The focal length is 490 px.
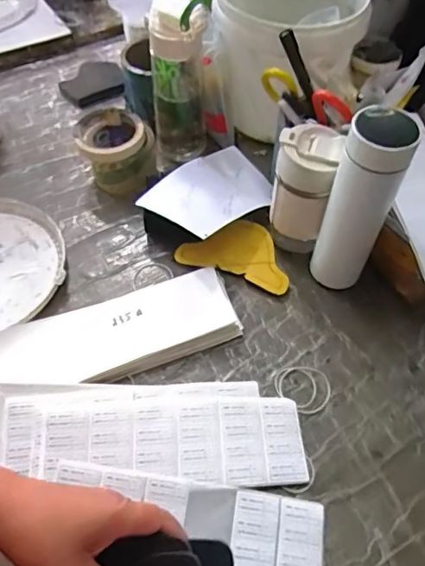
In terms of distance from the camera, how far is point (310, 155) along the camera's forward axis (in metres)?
0.53

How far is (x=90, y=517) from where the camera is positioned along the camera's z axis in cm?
35.2

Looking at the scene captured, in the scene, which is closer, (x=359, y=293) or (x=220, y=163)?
(x=359, y=293)

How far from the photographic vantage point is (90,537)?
0.34 metres

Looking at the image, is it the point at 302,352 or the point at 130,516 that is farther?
the point at 302,352

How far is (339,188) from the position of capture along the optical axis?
50.2 cm

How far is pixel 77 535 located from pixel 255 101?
1.945 feet

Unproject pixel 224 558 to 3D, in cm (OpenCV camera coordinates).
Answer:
(0.9, 20.9, 37.4)

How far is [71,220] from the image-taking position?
2.190ft

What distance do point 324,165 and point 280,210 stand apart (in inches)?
3.65

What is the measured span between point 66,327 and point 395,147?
0.39 m

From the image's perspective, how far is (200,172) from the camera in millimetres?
654

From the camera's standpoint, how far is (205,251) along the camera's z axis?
630 millimetres

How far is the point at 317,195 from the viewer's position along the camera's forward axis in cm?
54.3

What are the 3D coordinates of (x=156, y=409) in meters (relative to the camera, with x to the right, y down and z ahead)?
(-0.056, 0.127, 0.497)

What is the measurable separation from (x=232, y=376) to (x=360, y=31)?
0.47 meters

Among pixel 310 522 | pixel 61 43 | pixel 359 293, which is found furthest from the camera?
pixel 61 43

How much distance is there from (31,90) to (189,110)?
33.5 centimetres

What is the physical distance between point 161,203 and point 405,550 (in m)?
0.45

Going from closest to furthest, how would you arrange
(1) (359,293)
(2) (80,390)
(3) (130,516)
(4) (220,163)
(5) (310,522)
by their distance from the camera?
1. (3) (130,516)
2. (5) (310,522)
3. (2) (80,390)
4. (1) (359,293)
5. (4) (220,163)

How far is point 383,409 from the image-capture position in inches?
20.53

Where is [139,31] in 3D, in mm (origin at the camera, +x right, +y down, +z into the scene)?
(-112, -389, 749)

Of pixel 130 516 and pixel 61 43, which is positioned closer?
pixel 130 516
